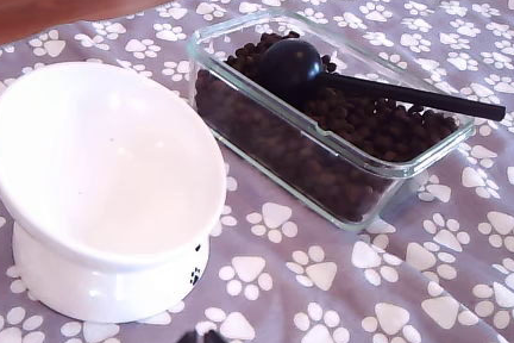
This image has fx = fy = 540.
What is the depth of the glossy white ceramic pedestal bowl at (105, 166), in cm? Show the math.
Actual size ≈ 14.9 cm
Edges: (76, 62), (149, 317)
Size in the image = sqrt((149 - 76)^2 + (317 - 62)^2) = 265 px
Depth = focal length * actual size / size in the image = 540 * 14.9 / 265 = 30.4 cm
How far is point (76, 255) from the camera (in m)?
0.250
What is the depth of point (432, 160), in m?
0.325
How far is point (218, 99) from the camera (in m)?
0.385
